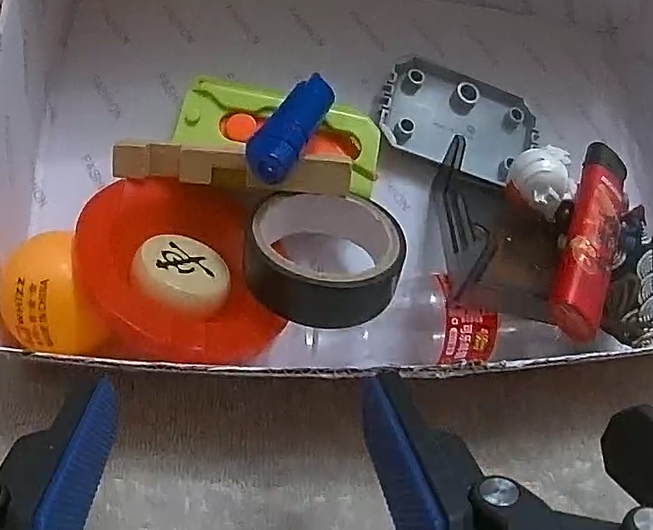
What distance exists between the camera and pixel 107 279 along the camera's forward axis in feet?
0.457

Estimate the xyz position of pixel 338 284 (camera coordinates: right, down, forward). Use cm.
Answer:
(0.3, 0.5, 14.9)

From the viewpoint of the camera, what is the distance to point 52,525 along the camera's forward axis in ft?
0.230

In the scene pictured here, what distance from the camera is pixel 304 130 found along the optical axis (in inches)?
6.49

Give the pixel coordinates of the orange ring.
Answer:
(136, 303)

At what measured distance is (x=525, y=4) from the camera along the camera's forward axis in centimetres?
23.4

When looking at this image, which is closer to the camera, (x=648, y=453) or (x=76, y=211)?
(x=648, y=453)

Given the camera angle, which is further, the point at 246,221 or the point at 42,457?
the point at 246,221

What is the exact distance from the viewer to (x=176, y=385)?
0.173m

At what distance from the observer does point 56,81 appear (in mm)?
190

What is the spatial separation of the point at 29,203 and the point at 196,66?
0.277 feet

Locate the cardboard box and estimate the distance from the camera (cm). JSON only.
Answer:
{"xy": [11, 142], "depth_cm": 15.6}

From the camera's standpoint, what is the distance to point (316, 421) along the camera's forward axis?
6.89 inches

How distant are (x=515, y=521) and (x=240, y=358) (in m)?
0.091

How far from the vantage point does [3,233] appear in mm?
152

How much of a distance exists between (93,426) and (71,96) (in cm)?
14.5

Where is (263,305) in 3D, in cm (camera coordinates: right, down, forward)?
(-1.8, 1.2, 15.8)

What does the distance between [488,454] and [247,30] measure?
187mm

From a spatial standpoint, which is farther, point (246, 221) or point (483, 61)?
point (483, 61)
